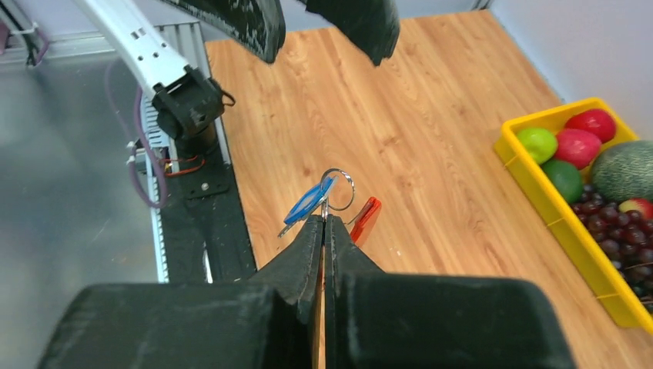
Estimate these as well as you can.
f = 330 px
The range from the camera to the surface at [629, 33] is 23.4 in.
The estimated distance from the surface at [629, 33] to the surface at [611, 186] is 11.6 in.
Between the surface at [28, 291] and the surface at [611, 186], the greater distance from the camera belongs to the surface at [611, 186].
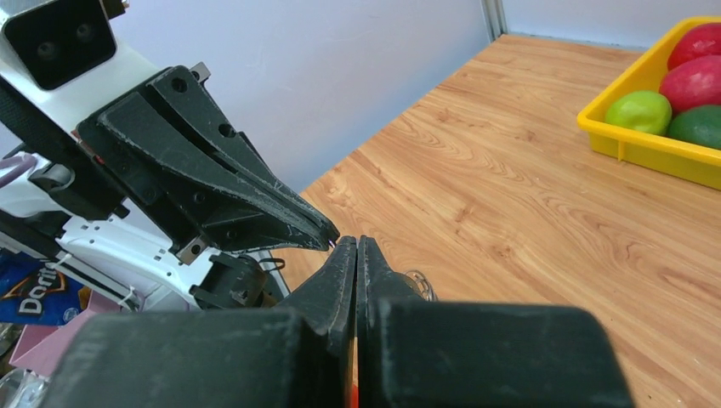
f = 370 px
The range from the camera to the surface at [604, 29] is 25.7 in.
The estimated distance from the surface at [517, 246] to the surface at [587, 195] is 4.6 in.
Between the surface at [515, 120] and the surface at [680, 217], the greater distance from the camera belongs to the surface at [515, 120].
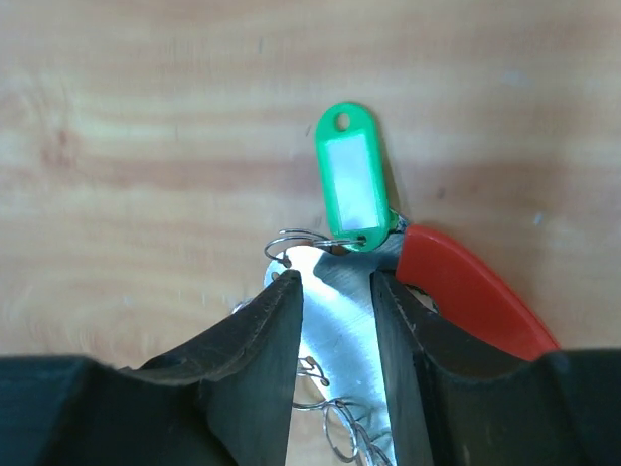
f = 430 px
The range from the camera to the surface at [131, 88] is 7.3 in.
The estimated distance from the surface at [131, 88] to the surface at [221, 204] is 2.5 in.
Between the surface at [410, 437] and the surface at [527, 265], the greater distance from the camera belongs to the surface at [527, 265].
